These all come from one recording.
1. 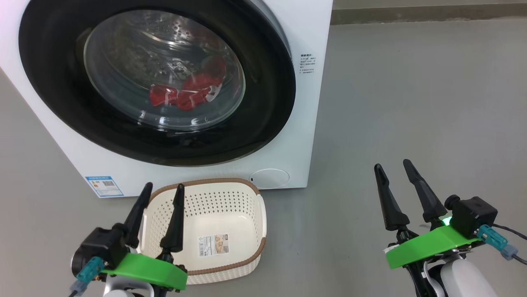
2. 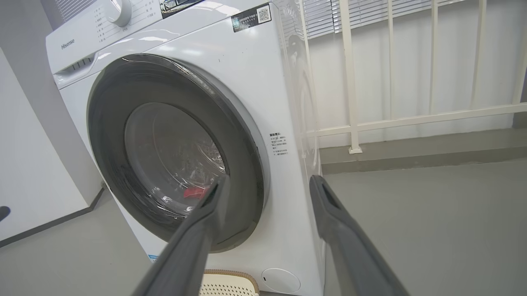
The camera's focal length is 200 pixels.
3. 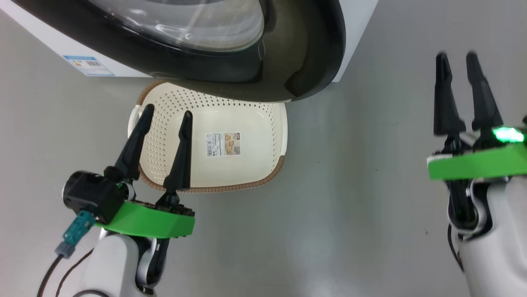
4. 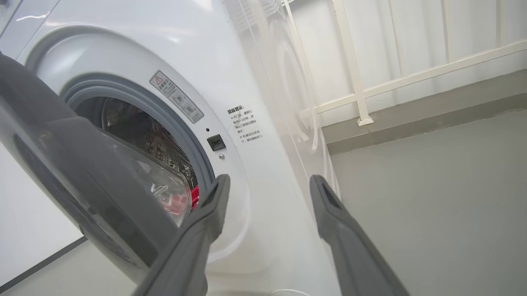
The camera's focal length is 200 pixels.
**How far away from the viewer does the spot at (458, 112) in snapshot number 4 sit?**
Around 75.4 centimetres.

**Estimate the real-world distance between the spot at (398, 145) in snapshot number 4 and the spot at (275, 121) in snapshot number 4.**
Around 79.8 centimetres.

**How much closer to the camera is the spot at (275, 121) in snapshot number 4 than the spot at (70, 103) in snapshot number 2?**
26.8 centimetres.

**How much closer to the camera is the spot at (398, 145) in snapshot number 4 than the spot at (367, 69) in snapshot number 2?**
21.9 centimetres.

